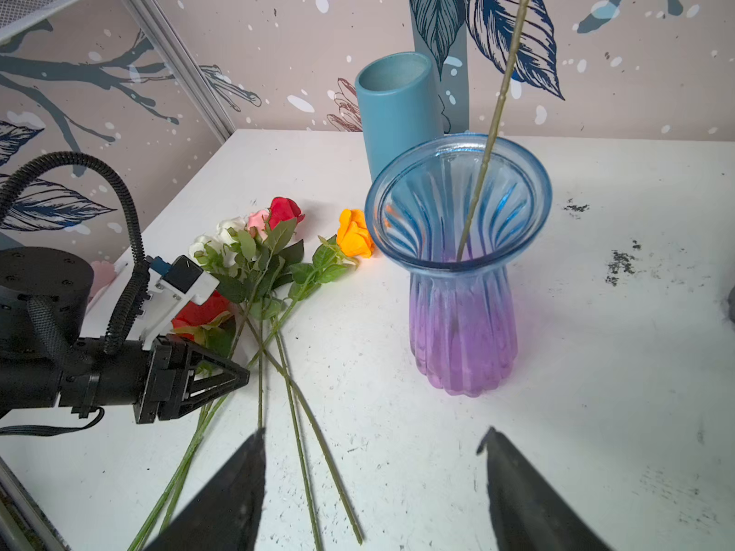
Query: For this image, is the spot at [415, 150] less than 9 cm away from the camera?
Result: No
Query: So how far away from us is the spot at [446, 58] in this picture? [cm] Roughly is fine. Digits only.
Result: 48
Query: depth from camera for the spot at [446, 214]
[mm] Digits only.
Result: 215
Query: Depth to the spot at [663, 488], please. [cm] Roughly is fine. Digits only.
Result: 24
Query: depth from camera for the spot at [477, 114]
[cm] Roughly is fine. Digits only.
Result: 53
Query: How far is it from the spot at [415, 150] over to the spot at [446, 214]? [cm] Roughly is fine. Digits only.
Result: 5
